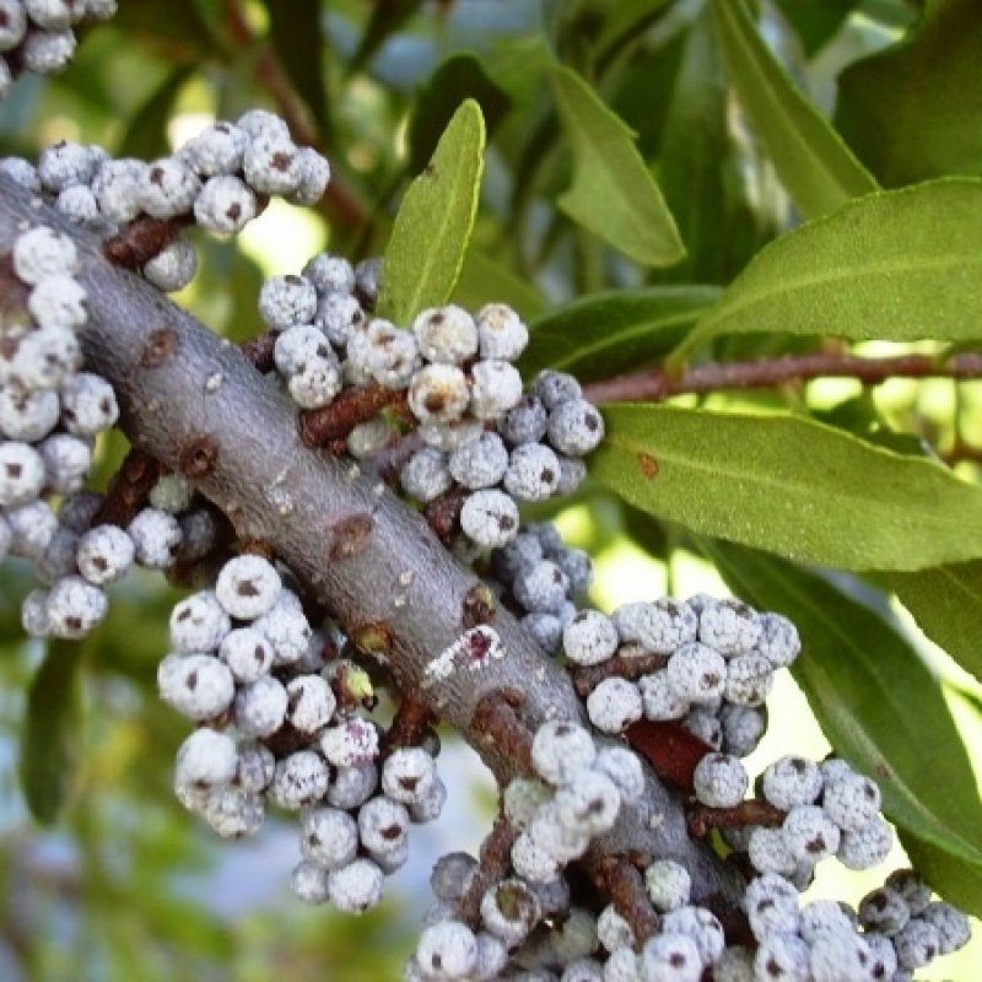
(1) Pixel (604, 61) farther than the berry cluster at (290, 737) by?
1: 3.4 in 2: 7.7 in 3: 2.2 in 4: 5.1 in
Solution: 3
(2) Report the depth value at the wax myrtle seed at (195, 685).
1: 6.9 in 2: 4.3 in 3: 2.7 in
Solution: 2
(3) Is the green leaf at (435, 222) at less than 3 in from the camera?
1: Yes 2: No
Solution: 2
